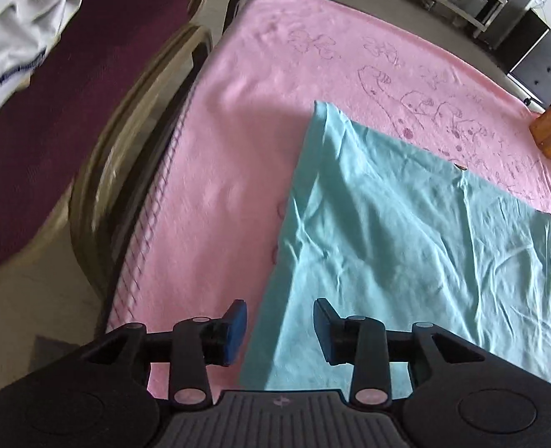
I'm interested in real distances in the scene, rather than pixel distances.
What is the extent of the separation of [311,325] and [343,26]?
1.376 feet

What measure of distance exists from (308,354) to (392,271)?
92 mm

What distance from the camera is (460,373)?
60 millimetres

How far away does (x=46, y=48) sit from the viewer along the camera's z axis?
0.14m

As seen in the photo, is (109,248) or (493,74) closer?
(109,248)

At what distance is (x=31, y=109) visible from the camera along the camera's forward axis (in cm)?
14.6

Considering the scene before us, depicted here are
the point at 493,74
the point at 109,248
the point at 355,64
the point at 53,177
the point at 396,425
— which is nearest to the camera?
the point at 396,425

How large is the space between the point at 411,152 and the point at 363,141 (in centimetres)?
5.4

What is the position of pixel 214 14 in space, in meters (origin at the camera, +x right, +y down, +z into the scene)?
(-0.236, -0.794, 0.963)

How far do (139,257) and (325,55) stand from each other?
0.31 metres

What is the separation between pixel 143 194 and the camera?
0.693 feet

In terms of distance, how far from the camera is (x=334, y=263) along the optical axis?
209 mm

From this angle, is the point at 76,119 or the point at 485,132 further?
the point at 485,132

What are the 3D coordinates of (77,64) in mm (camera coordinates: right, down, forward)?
(-149, -120, 174)

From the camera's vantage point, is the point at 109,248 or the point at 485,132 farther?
the point at 485,132

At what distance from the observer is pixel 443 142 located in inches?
12.66

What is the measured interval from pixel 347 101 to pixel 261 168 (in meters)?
0.14

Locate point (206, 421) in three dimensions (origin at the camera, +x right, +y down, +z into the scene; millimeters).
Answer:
(-14, 39, 51)

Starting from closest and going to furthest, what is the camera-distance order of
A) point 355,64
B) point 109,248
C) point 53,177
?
point 53,177 < point 109,248 < point 355,64

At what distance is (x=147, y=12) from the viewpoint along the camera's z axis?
8.83 inches

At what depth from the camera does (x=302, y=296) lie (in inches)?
7.56

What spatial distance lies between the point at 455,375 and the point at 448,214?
0.24m

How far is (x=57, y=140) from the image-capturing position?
15.6cm
